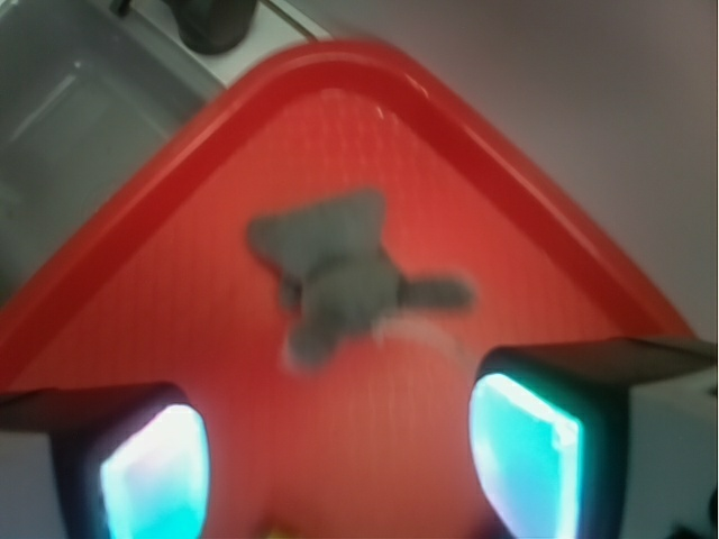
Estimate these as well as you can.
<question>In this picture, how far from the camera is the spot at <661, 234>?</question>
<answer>17.7 centimeters</answer>
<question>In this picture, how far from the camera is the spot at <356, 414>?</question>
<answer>14.1 centimeters</answer>
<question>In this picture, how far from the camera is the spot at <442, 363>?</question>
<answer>14.6 centimeters</answer>
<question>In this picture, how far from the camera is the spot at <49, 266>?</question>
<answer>13.0 centimeters</answer>
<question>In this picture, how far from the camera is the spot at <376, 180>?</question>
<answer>16.0 centimeters</answer>
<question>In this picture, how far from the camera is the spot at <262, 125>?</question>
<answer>16.0 centimeters</answer>
